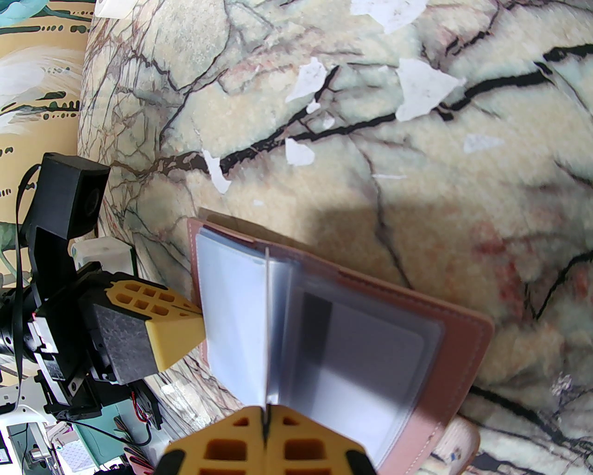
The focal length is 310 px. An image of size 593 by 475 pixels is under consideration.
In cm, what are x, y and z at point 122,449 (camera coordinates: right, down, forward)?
(-45.7, 65.5, 71.5)

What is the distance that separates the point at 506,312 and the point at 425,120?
0.063 metres

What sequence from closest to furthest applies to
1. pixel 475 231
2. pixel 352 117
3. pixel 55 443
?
pixel 475 231 → pixel 352 117 → pixel 55 443

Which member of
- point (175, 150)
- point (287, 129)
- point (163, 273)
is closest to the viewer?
point (287, 129)

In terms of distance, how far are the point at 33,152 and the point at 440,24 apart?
0.688m

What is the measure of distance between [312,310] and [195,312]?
3.57 inches

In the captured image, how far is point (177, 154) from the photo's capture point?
0.624 feet

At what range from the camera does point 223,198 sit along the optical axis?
0.159 metres

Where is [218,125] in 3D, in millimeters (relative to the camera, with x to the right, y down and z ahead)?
(-26, -60, 154)

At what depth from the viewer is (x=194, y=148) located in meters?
0.173

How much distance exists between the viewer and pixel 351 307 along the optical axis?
10.1cm

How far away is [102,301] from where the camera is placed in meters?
0.155

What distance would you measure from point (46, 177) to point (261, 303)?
0.134 metres

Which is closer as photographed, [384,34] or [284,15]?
[384,34]

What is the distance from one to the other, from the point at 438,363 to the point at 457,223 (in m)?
0.043

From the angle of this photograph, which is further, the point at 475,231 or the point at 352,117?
the point at 352,117

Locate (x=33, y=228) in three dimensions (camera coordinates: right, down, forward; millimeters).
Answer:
(-138, -7, 142)

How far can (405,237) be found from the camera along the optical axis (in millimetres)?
92

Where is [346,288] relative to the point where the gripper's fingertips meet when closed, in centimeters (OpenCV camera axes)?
(2.4, -3.2, 1.3)

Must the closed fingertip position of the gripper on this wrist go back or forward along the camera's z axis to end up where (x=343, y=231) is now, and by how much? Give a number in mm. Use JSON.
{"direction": "forward", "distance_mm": 20}

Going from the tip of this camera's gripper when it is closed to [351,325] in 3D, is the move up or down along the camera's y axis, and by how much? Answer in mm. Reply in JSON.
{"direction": "up", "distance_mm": 20}

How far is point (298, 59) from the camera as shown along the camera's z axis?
4.31 inches

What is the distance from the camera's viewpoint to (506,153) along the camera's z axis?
6.3 cm

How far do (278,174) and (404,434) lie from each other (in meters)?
0.116

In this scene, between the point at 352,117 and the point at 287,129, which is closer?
the point at 352,117

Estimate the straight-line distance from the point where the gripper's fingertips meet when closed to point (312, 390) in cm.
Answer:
3.9

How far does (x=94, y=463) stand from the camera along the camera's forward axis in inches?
24.85
